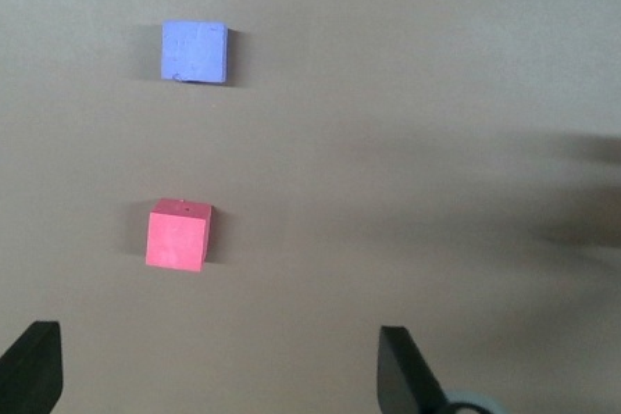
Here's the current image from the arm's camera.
### am I lined up on the pinkish-red cube seen at (177,222) to within 3 cm
True or false?
false

### Operator question: is the purple-blue cube seen at (196,46) to the gripper's left in this view? True or false?
true

### How far forward along the gripper's axis does the purple-blue cube seen at (196,46) sit relative to the gripper's fingertips? Reply in plain English.
About 38.5 cm.

### Tell me the up/down offset of the purple-blue cube seen at (196,46) relative to the end effector's line of sight in the wrist image. Reply in plain English.
Nudge it 13.5 cm up.

### How far is the pinkish-red cube seen at (177,222) from where the picture was taken? Reply in plain English.
Its depth is about 56.5 cm.

